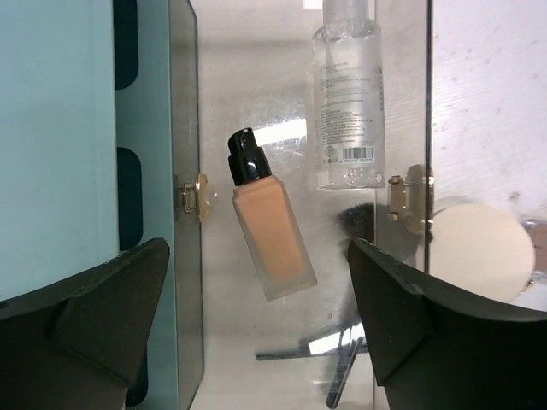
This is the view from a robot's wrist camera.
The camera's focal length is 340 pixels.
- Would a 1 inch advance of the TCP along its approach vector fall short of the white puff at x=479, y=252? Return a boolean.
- True
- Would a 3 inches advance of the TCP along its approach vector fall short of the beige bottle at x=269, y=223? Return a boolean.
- False
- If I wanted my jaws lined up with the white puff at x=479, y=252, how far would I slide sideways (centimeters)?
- 17.7 centimeters to the right.
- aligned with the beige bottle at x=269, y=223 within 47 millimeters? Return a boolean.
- True
